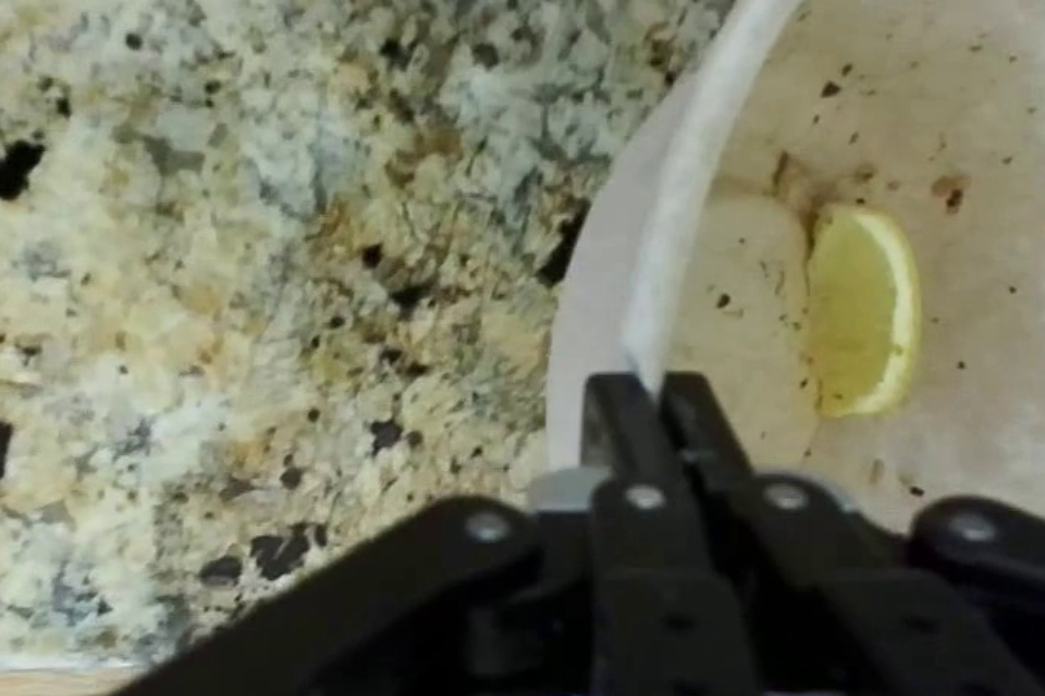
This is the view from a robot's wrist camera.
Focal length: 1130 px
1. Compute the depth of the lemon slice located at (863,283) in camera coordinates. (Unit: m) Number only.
0.242
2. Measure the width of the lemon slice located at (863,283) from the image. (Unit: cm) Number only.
2.3
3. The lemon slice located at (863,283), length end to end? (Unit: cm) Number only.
4.5
